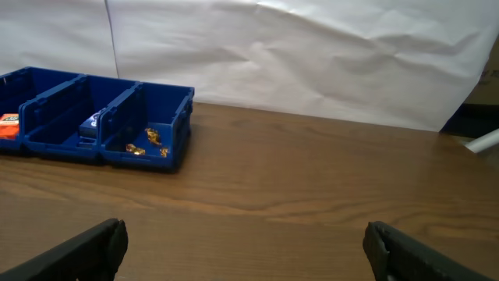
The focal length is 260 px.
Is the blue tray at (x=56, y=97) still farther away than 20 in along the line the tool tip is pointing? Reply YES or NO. NO.
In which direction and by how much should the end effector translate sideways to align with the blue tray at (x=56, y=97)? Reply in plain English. Roughly 11.6 in left for the blue tray at (x=56, y=97).
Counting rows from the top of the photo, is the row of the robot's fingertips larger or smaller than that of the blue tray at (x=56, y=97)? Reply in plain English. The row number is larger for the robot's fingertips.
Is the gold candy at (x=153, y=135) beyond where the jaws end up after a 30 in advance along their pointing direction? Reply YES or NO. NO.
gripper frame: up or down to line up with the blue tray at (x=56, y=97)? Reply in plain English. For pointing at the blue tray at (x=56, y=97), the required vertical shift in the tool frame is down.
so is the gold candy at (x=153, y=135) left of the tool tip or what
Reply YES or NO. YES.
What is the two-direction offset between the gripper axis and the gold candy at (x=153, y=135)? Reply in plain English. In the gripper frame, pointing the fingers straight at the gold candy at (x=153, y=135) calls for a shift of 6.6 in left and 4.8 in down.
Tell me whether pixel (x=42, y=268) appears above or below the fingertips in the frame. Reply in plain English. Pixel (x=42, y=268) appears below the fingertips in the frame.
